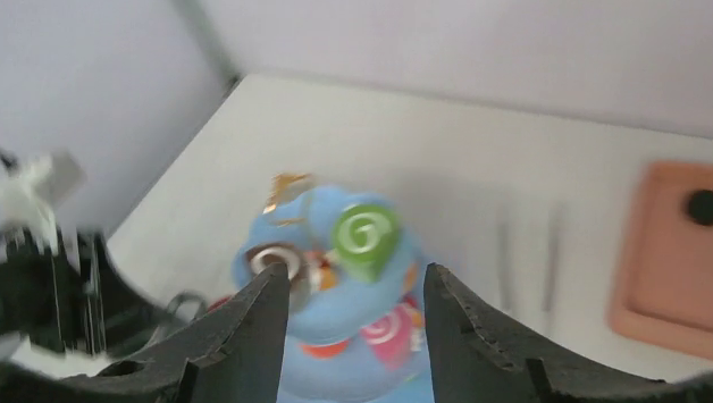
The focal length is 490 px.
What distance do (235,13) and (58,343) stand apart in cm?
69.1

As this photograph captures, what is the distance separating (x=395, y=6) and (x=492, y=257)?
389 millimetres

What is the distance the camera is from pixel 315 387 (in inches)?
17.72

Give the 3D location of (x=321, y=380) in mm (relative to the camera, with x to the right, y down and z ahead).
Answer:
(-32, 168, 452)

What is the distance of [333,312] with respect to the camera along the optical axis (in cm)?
39.3

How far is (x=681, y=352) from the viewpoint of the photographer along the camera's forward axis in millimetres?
492

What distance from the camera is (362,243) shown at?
39.5 cm

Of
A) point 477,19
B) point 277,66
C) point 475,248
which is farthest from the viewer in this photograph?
point 277,66

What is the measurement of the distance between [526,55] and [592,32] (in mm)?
92

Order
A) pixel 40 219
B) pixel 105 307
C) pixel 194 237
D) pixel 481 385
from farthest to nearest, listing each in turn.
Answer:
pixel 194 237 > pixel 105 307 > pixel 40 219 > pixel 481 385

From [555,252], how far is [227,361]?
0.58 meters

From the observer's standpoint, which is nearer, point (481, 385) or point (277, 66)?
point (481, 385)

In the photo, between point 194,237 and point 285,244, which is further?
point 194,237

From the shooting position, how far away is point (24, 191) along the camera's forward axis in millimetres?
350

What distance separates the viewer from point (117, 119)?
0.85 m

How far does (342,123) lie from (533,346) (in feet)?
2.56

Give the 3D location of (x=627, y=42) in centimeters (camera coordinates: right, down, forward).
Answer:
(33.5, -19.6, 60.3)

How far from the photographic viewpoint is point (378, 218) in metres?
0.41

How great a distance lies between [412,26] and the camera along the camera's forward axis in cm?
73.7

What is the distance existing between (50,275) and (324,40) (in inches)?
23.90

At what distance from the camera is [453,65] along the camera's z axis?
75.7 centimetres

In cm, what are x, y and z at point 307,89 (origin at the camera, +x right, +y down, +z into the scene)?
(-9.2, -21.1, 93.0)

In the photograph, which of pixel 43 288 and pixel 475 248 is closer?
pixel 43 288
